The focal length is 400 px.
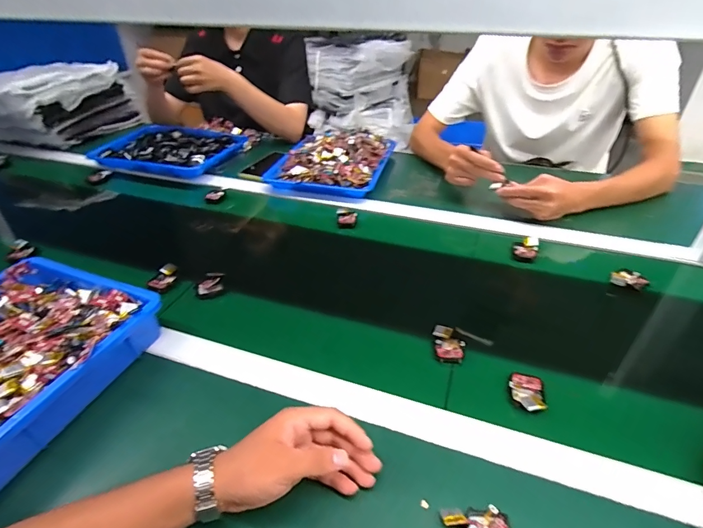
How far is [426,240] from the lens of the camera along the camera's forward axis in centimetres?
85.3

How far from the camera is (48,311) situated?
49.3 centimetres

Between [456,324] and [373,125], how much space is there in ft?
2.744

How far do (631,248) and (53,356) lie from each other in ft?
2.840

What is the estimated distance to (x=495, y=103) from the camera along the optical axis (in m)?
0.941

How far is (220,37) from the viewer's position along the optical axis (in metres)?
1.063

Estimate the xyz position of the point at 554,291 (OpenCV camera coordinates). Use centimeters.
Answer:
(50.7, 6.8, 98.8)

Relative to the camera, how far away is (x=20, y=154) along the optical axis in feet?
3.489

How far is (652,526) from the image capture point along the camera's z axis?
13.53 inches

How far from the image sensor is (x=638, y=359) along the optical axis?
765mm

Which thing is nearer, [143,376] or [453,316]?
[143,376]

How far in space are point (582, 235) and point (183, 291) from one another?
2.293 ft

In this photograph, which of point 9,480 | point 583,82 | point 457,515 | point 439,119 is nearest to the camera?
point 457,515

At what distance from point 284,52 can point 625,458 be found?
109.6 centimetres

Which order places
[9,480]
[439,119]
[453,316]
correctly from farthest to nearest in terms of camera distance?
[453,316]
[439,119]
[9,480]

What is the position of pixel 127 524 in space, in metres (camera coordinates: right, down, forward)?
(-0.172, 0.200, 0.304)

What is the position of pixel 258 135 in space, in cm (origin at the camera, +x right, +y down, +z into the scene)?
(-25.0, -34.3, 106.0)

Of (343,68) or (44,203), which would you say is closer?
(44,203)

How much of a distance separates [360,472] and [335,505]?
0.123 feet

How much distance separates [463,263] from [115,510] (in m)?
0.952

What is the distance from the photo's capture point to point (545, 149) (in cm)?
93.0

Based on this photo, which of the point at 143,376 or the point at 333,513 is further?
the point at 143,376

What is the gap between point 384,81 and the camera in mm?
1560
